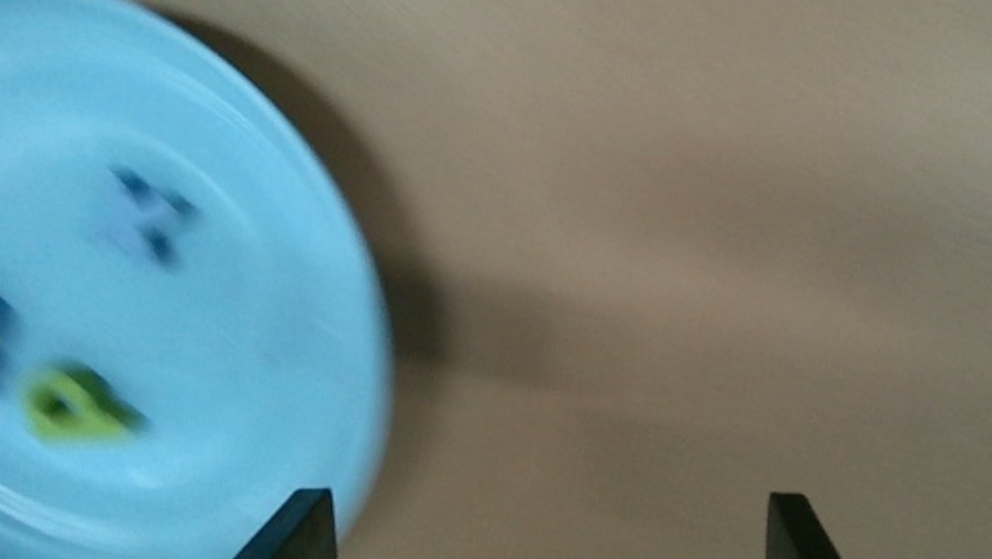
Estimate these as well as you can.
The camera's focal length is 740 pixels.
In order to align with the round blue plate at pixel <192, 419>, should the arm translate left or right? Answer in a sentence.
To center on the round blue plate at pixel <192, 419>, the arm must translate left.
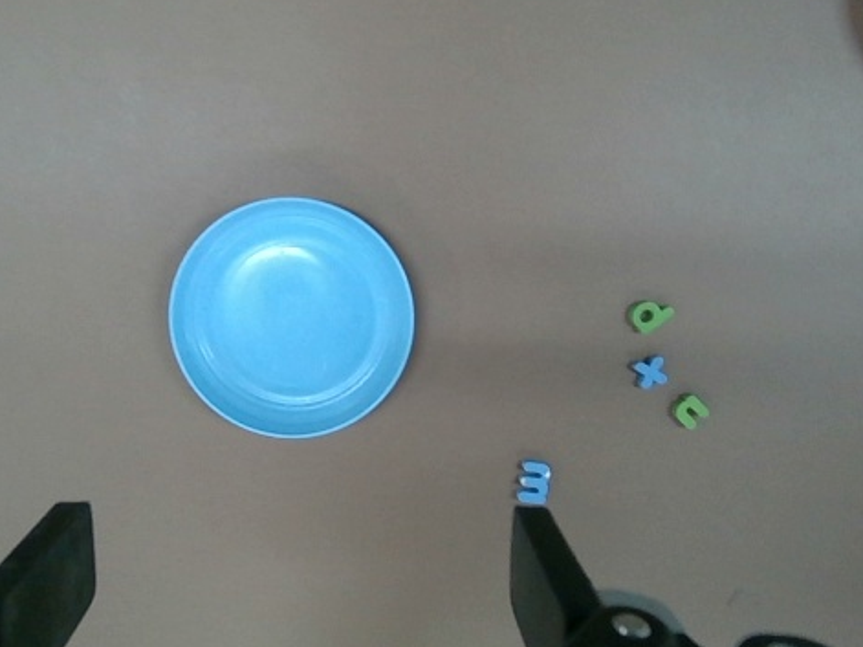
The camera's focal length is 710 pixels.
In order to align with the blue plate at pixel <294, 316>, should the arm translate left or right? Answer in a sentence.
To center on the blue plate at pixel <294, 316>, the arm must translate left.
